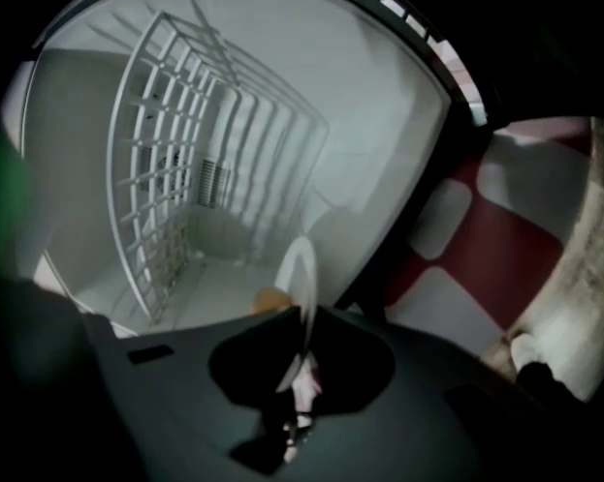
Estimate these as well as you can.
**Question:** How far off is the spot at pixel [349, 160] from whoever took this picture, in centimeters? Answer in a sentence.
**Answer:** From where the picture was taken, the spot at pixel [349, 160] is about 14.6 cm away.

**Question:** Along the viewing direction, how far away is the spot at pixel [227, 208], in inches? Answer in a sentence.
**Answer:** The depth of the spot at pixel [227, 208] is 10.3 in.

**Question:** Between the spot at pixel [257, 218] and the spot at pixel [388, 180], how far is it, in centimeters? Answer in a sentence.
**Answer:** A straight line from the spot at pixel [388, 180] to the spot at pixel [257, 218] would be 24.2 cm long.

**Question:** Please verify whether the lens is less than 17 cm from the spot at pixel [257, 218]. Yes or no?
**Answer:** No

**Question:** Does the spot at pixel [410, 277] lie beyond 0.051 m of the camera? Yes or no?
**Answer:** Yes

